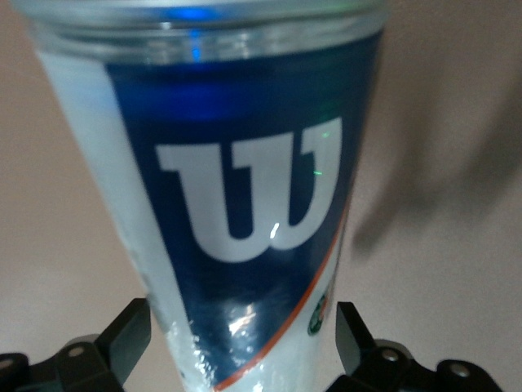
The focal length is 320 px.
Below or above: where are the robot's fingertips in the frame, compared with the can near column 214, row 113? below
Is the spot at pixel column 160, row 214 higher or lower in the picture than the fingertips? higher
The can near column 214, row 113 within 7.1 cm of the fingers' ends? nope
